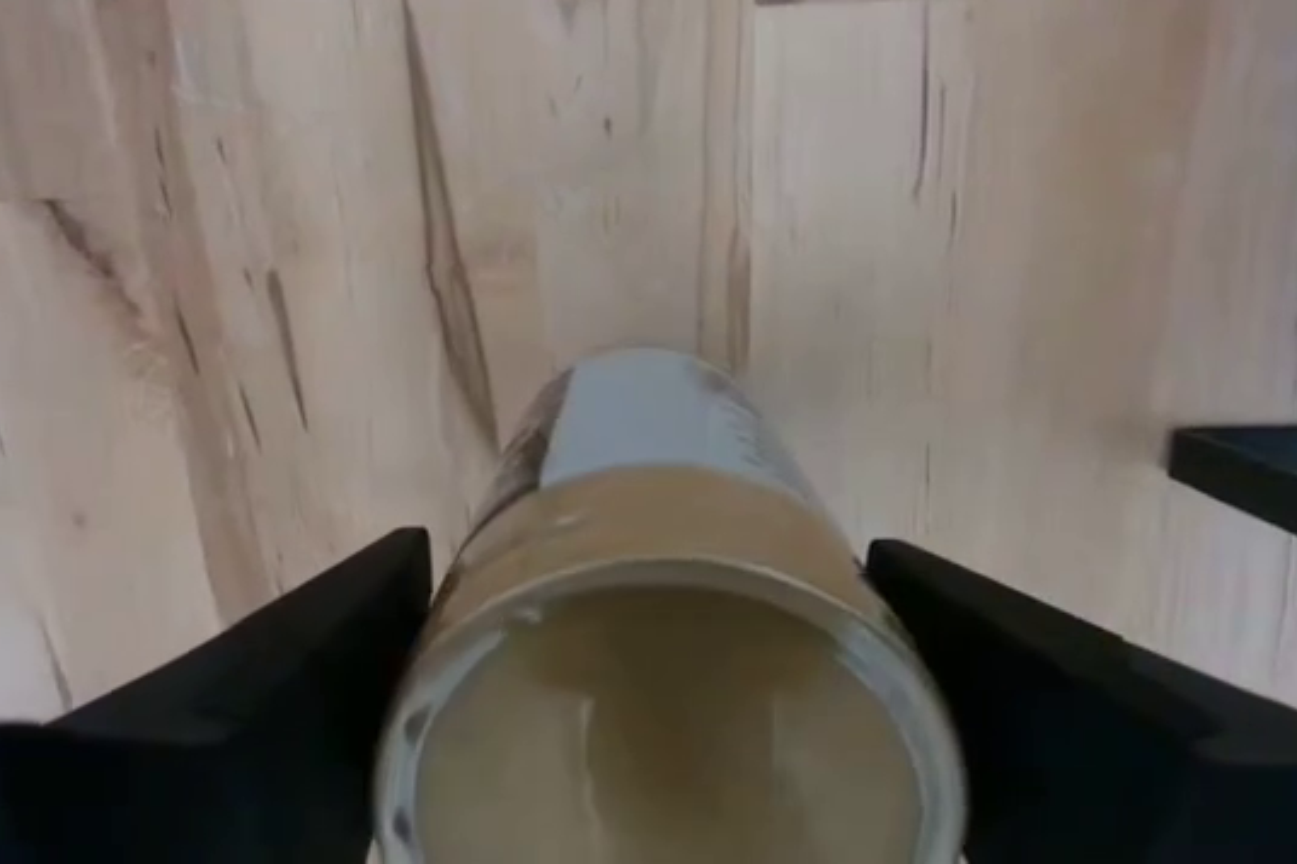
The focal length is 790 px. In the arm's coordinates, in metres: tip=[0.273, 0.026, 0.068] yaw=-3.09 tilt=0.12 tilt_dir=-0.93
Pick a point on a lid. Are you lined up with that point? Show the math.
Lid: pixel (664, 717)
Spot straight below the gripper: (657, 568)
Error right in the image ~ 0.000 m
Error up in the image ~ 0.000 m
Image right, in the arm's axes = (cos(yaw), sin(yaw)) = (cos(-3.09), sin(-3.09)) = (-0.999, -0.052)
Image up, in the arm's axes = (-sin(yaw), cos(yaw)) = (0.052, -0.999)
Move = error right * image right + error up * image up = 0.000 * (-0.999, -0.052) + 0.000 * (0.052, -0.999) = (0.000, 0.000) m
New position = tip + move = (0.273, 0.026) + (0.000, 0.000) = (0.273, 0.026) m
Length of the move = sqrt(0.000**2 + 0.000**2) = 0.000 m
Lined up (within 0.02 m)? 0.000 < 0.02, so yes
